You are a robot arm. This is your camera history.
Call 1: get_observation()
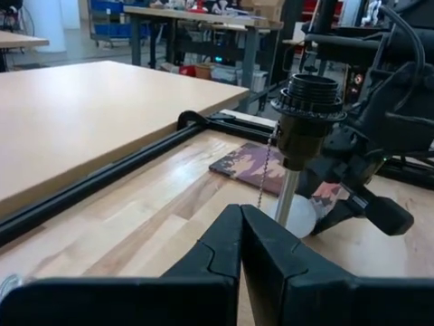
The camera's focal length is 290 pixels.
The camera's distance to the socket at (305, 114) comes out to 19 centimeters.
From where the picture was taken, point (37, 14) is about 450 centimeters away.
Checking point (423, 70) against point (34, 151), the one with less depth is point (423, 70).
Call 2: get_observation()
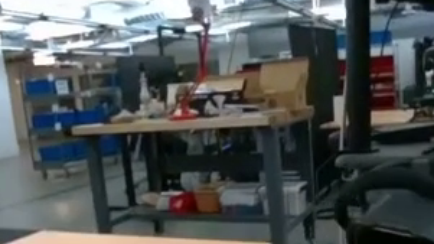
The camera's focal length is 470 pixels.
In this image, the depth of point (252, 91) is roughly 259 centimeters.
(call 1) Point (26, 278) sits 29 centimeters from the camera.
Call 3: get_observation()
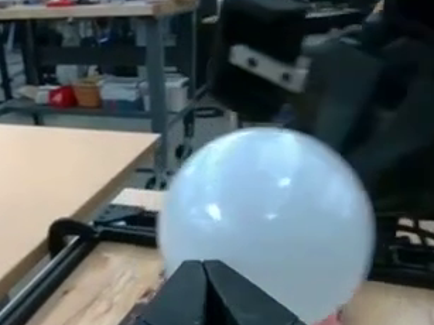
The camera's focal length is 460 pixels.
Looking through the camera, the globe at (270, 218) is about 11 centimeters away.
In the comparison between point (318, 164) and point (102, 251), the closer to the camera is point (318, 164).
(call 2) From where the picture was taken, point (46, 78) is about 604 centimeters away.
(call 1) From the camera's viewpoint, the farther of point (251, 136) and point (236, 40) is point (236, 40).
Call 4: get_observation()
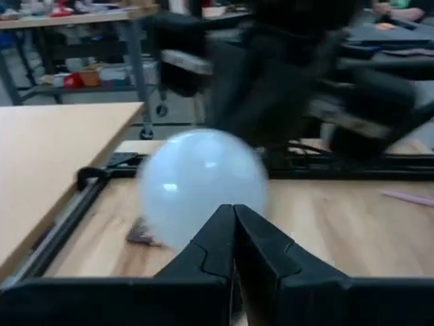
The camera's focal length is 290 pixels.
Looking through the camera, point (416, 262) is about 42 centimeters away.
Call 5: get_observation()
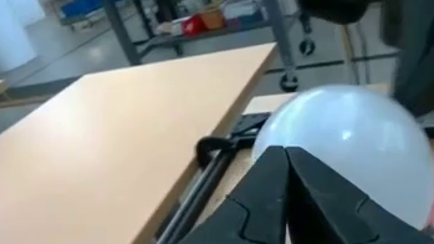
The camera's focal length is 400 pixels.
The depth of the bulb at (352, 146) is 13 centimeters.
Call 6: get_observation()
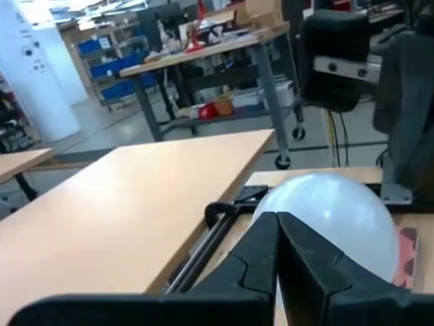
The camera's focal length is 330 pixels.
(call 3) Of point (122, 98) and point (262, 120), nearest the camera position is point (262, 120).
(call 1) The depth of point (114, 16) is 546 centimeters.
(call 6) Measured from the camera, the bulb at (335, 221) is 13 centimeters away.
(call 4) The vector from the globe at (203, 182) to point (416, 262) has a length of 43 centimeters.
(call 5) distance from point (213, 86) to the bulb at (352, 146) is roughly 84 centimeters
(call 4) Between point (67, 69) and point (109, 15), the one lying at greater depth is point (67, 69).
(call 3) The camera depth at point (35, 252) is 61 centimeters.
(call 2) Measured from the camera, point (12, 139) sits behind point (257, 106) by 338 centimeters.
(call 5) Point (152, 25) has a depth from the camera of 348 centimeters.
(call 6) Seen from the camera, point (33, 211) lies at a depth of 105 centimeters.
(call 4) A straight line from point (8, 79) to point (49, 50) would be 55 centimeters long.
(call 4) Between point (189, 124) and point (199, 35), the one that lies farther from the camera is point (189, 124).
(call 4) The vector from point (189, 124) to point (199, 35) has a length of 247 centimeters.
